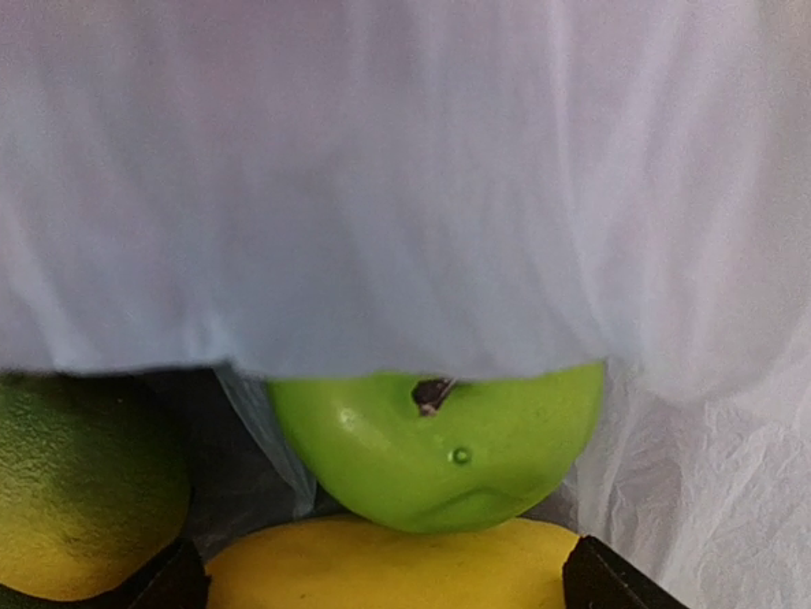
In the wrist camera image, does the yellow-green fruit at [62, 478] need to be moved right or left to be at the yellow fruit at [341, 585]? Right.
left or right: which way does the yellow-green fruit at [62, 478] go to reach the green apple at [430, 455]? Right.
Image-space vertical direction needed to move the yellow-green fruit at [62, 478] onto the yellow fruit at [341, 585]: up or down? Down.
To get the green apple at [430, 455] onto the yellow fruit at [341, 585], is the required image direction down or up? Down.
